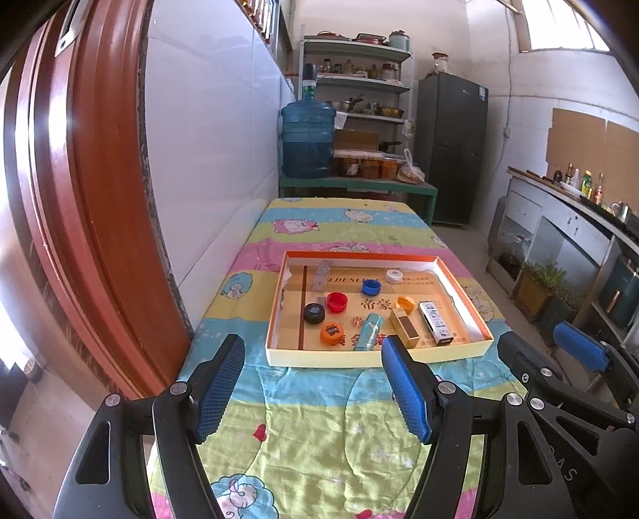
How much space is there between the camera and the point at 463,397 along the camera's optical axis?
66 millimetres

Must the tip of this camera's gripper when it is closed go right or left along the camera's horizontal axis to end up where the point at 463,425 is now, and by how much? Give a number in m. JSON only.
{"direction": "right", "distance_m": 0.045}

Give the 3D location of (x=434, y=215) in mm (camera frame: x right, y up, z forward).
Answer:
(1134, 546, 2107)

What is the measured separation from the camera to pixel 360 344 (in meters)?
0.291

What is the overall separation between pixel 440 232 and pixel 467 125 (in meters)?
1.060

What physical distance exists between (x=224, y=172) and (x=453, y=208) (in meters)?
2.287

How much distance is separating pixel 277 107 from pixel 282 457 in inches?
46.57

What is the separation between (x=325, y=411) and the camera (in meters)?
0.229

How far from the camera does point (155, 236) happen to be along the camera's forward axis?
8.67 inches

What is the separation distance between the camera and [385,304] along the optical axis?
36.7 centimetres

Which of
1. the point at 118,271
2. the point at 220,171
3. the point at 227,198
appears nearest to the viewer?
the point at 118,271

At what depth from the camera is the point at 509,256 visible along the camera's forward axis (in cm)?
129.2

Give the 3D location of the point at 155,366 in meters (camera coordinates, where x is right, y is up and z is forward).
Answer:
(-0.181, -0.106, 0.223)

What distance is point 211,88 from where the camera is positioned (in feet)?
0.930

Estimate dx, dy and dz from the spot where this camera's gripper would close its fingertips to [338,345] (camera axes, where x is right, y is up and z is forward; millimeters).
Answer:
(30, -57, 176)

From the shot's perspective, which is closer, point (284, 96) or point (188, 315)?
point (188, 315)

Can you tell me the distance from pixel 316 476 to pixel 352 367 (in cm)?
13.8

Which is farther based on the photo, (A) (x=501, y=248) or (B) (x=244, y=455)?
(A) (x=501, y=248)

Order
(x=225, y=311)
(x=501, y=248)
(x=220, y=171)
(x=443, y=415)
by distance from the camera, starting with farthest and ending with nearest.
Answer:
(x=501, y=248) → (x=220, y=171) → (x=225, y=311) → (x=443, y=415)

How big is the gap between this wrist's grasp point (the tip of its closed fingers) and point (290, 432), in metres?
0.148

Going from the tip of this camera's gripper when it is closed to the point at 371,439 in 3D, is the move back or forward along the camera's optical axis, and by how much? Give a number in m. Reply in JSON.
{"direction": "forward", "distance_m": 0.070}

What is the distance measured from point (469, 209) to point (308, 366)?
2478mm

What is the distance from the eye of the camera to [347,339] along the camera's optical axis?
0.313m

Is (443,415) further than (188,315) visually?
No

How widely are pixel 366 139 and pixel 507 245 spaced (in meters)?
1.168

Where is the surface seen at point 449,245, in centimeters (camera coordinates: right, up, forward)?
(108.6, 22.3, 178.2)

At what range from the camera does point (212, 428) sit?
0.230 ft
